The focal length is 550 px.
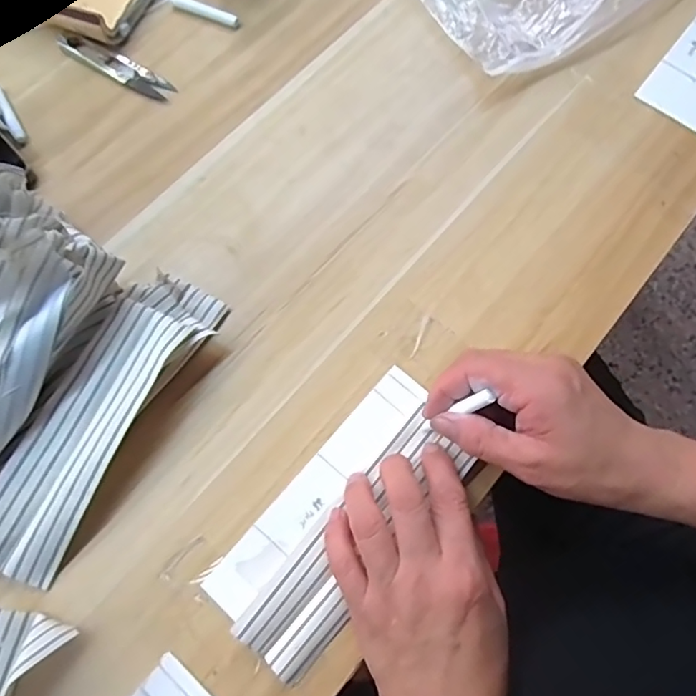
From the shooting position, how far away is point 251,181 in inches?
15.76

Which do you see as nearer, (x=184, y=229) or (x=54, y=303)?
(x=54, y=303)

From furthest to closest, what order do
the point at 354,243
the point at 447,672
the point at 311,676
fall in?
the point at 354,243, the point at 311,676, the point at 447,672

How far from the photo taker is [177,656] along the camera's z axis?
1.010ft

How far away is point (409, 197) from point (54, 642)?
34.7 cm

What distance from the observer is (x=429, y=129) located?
41.4 cm

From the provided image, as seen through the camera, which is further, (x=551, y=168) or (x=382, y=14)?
(x=382, y=14)

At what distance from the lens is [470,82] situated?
1.427 ft

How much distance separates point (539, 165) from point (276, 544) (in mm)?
321

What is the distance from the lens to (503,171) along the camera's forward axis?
40.5 centimetres

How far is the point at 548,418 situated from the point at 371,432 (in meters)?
0.108

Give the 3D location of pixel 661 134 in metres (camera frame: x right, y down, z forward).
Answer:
(0.239, -0.162, 0.422)

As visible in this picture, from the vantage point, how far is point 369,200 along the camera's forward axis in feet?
1.287

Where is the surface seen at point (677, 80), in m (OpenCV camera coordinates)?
(0.260, -0.211, 0.436)

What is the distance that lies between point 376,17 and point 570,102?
0.171 meters

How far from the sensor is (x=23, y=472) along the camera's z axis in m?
0.317

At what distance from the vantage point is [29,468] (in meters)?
0.317

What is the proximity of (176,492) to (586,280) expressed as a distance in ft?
0.981

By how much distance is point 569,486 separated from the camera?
0.967ft

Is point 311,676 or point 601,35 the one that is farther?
point 601,35

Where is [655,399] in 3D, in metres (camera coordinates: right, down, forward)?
(0.618, 0.103, 1.112)

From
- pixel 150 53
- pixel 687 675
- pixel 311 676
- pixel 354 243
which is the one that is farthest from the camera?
pixel 150 53

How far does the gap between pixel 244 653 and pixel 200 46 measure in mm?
434
